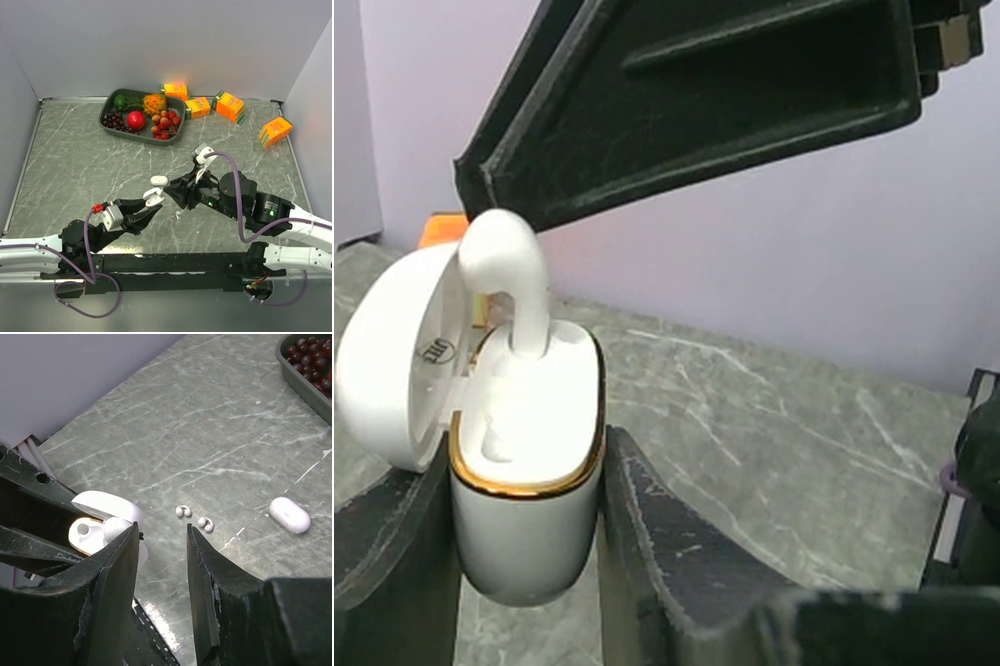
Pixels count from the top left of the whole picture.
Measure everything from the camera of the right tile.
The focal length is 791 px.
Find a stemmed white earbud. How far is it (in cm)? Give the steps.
Location: (501, 272)
Endpoints: (479, 218), (545, 350)
Apparent size = sqrt((545 - 479)^2 + (350 - 218)^2) = 148 px
True size ≈ 2.5 cm
Depth = focal length * true size / apparent size = 791 * 2.5 / 148 = 13.4 cm
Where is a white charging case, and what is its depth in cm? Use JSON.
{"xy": [526, 505], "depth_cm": 10.7}
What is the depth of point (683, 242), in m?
0.803
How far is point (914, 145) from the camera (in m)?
0.653
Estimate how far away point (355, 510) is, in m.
0.100
